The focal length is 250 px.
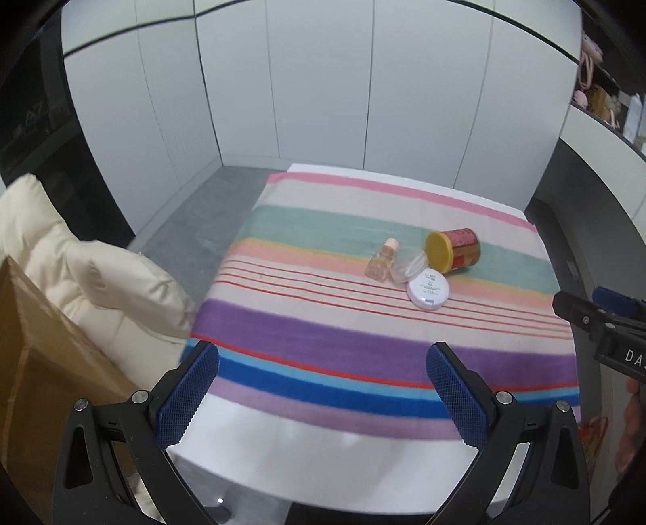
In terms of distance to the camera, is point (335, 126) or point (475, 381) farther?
point (335, 126)

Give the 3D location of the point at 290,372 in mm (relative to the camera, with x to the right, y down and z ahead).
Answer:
(-32, 104, 242)

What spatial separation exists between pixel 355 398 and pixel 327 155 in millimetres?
1194

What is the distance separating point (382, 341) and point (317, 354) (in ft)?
0.237

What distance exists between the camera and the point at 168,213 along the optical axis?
1109 mm

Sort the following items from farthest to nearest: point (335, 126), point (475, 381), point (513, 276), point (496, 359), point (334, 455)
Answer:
point (335, 126), point (513, 276), point (496, 359), point (334, 455), point (475, 381)

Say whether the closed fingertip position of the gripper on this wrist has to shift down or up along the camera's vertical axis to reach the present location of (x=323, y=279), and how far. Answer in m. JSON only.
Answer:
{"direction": "up", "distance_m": 0.026}

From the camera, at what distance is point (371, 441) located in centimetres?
19.7

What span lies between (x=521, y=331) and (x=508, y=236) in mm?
203

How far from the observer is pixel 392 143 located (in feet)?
3.295

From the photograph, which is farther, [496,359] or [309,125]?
[309,125]

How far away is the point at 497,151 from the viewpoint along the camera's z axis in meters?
0.809

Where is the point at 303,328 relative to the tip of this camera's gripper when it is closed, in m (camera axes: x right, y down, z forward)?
(-0.020, 0.027, 0.143)

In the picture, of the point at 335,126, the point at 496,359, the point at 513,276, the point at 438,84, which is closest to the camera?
the point at 496,359

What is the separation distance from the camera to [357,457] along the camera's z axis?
18.8 centimetres

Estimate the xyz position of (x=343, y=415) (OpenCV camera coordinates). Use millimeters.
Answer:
(22, 140, 215)

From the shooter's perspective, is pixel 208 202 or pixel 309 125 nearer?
pixel 309 125

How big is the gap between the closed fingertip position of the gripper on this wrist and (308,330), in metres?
0.144

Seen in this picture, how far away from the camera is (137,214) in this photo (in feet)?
2.978

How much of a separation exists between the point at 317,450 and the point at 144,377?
26.7 cm

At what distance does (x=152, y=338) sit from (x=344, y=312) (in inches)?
11.48

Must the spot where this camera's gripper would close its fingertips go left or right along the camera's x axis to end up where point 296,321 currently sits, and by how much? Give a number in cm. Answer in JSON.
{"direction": "left", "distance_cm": 2.8}

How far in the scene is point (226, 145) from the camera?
4.222ft

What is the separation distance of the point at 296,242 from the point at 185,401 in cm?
29.6

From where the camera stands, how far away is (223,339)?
0.862 ft

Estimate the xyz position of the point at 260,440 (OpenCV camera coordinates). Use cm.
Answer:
(-6.0, 16.4, 19.8)

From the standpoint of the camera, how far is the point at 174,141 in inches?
38.12
